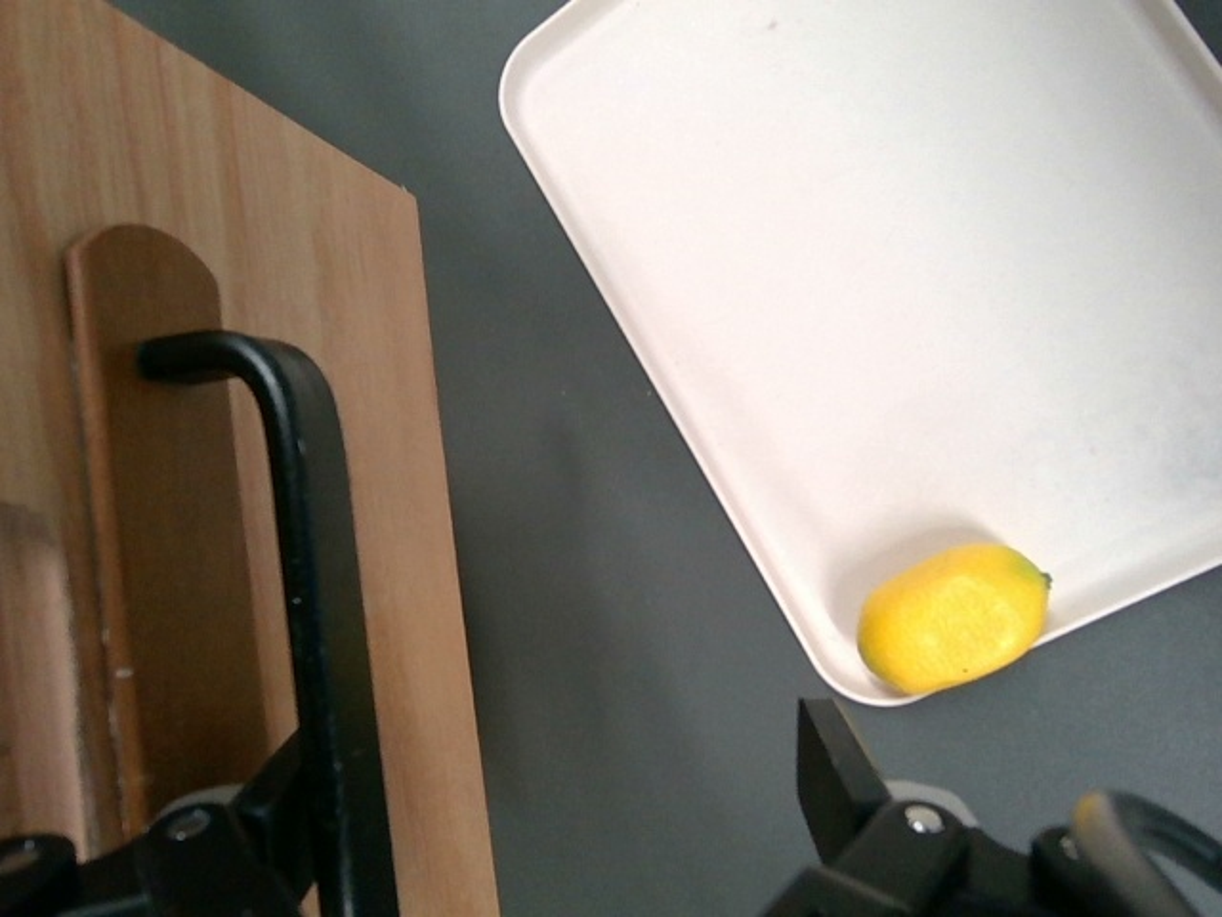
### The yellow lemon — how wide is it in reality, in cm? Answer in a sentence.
To grasp the yellow lemon, the gripper must open about 5.2 centimeters.

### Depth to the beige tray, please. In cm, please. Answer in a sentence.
In this image, the depth of the beige tray is roughly 35.1 centimeters.

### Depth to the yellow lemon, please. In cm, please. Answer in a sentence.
From where the picture was taken, the yellow lemon is about 30.6 centimeters away.

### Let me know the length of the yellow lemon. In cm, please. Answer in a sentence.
In the real world, the longest dimension of the yellow lemon is about 8.3 centimeters.

